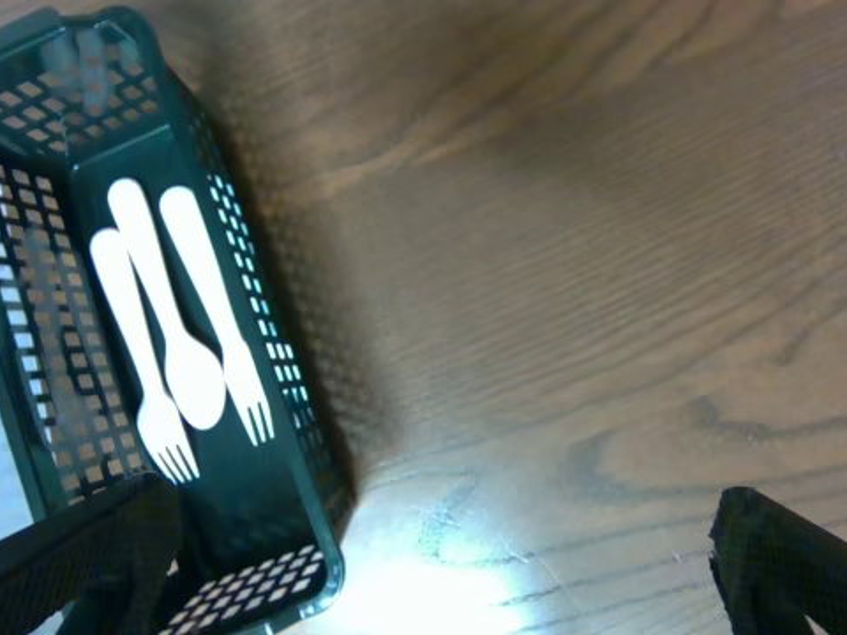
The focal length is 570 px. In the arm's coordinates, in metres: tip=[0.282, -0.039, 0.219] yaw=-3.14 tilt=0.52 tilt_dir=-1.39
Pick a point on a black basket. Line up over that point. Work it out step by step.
Black basket: pixel (64, 113)
Spot straight below the gripper: (484, 411)
Error right in the image ≈ -0.230 m
Error up in the image ≈ 0.161 m
Image right, in the arm's axes = (cos(yaw), sin(yaw)) = (cos(-3.14), sin(-3.14)) = (-1.000, -0.002)
Image up, in the arm's axes = (-sin(yaw), cos(yaw)) = (0.002, -1.000)
Move = error right * image right + error up * image up = -0.230 * (-1.000, -0.002) + 0.161 * (0.002, -1.000) = (0.230, -0.161) m
Target = tip + move = (0.282, -0.039) + (0.230, -0.161) = (0.512, -0.200) m
Length of the move = sqrt(0.230^2 + (-0.161)^2) = 0.281 m
Lined up already (within 0.02 m)? 0.281 >= 0.02, so no
